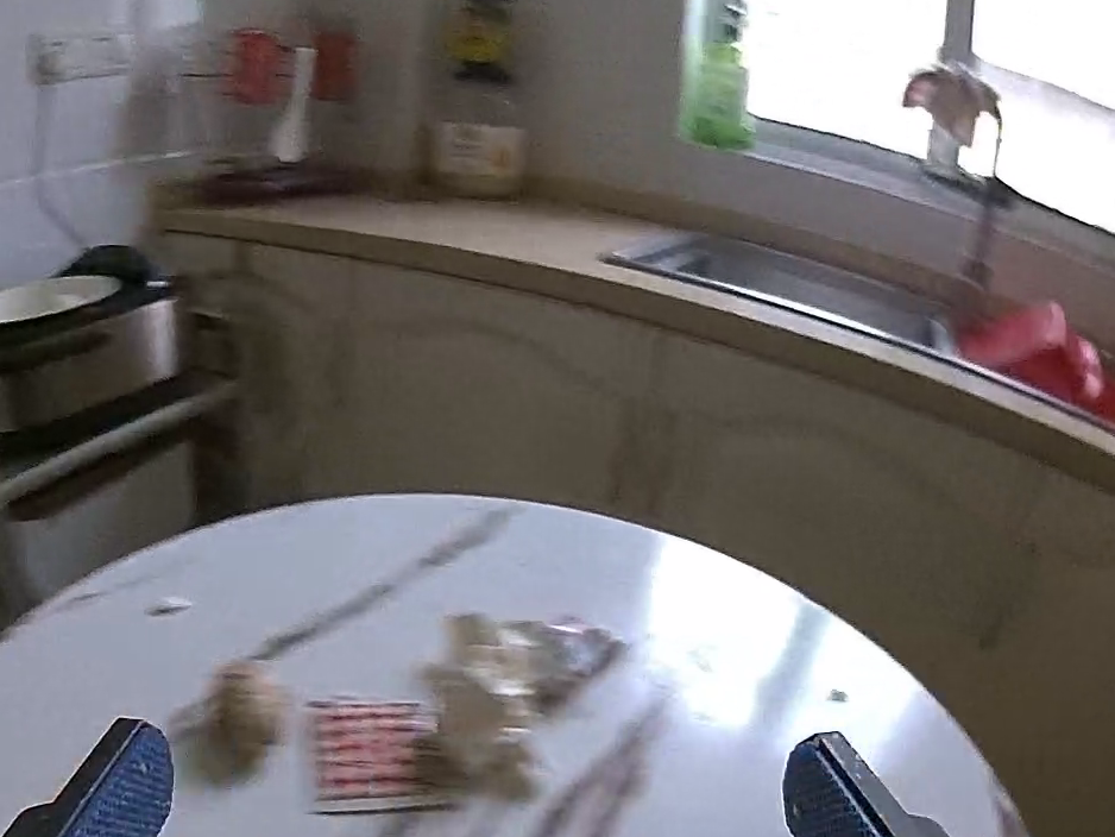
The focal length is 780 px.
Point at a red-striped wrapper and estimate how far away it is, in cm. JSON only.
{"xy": [367, 753], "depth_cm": 34.5}
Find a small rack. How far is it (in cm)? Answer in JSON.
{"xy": [114, 440], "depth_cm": 93.2}
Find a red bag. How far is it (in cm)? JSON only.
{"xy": [1046, 357], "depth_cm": 74.3}
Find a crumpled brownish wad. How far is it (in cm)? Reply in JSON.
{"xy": [239, 724], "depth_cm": 34.4}
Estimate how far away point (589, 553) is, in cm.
50.4
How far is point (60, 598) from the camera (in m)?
0.421
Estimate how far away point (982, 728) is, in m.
0.782
